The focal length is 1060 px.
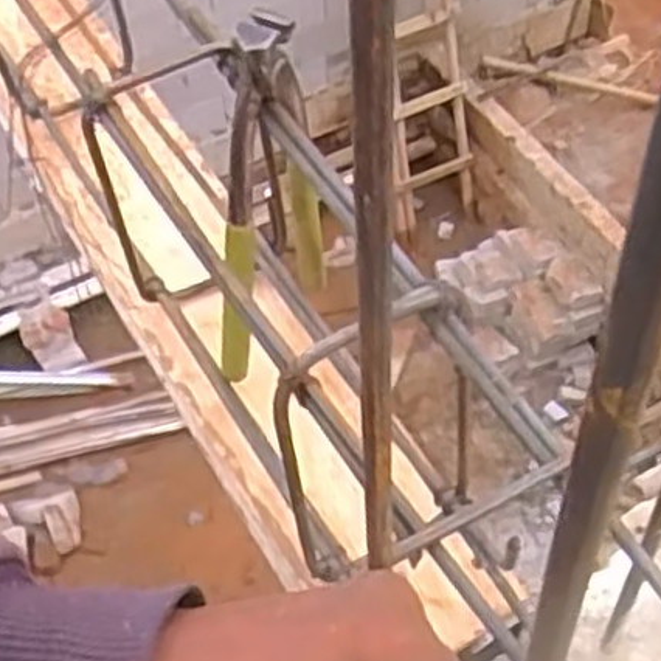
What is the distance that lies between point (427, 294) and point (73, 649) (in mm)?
205

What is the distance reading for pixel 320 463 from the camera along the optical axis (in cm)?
61.9

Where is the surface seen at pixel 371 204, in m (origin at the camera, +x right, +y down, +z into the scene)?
(0.008, -0.024, 0.202)

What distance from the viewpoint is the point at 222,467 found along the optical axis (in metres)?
0.625

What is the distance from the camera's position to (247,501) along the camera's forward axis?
61.6 cm

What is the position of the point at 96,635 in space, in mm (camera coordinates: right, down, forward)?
(-67, 87, 305)

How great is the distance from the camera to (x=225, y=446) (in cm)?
62.7

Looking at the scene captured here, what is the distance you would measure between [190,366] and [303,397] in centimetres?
24.9

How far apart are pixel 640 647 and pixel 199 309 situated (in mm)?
340

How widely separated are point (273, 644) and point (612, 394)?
0.190 meters

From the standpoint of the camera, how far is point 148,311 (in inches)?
27.10

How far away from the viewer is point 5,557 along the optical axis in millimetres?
330

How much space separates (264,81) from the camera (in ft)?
1.648

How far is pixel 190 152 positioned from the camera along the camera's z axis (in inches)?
30.54

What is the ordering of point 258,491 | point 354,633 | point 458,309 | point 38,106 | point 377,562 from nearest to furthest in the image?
point 354,633, point 377,562, point 458,309, point 258,491, point 38,106

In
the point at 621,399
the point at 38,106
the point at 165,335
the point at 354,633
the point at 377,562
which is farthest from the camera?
the point at 38,106

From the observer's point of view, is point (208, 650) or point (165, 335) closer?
point (208, 650)

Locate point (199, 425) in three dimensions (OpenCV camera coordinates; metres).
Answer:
(-0.079, 0.058, 0.646)

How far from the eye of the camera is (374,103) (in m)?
0.183

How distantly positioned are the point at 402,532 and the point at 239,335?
0.263m

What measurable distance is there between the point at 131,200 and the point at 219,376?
0.177 m

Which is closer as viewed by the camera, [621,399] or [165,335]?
[621,399]

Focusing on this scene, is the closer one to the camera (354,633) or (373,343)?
(373,343)
